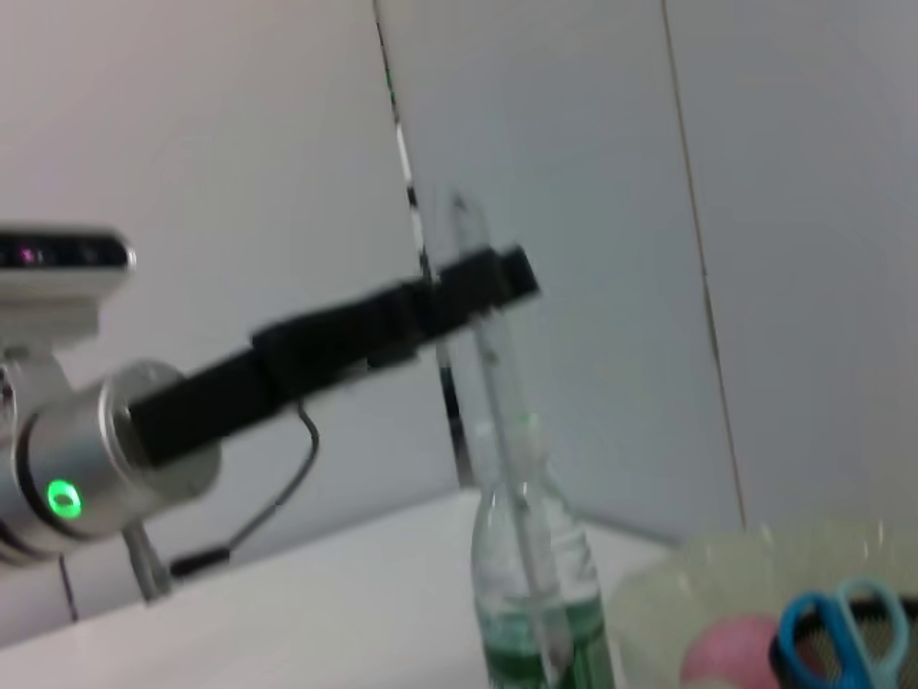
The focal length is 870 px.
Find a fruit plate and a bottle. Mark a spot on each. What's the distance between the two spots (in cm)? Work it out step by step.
Fruit plate: pixel (722, 577), depth ≈ 53.6 cm
Bottle: pixel (498, 577), depth ≈ 39.8 cm
Gap across the image ≈ 14.6 cm
Depth gap = 53.6 − 39.8 = 13.8 cm
Total distance = √(gap across the image² + depth gap²) = √(14.6² + 13.8²) = 20.1 cm
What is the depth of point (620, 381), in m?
0.726
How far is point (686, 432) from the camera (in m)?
0.669
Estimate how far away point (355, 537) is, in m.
0.894
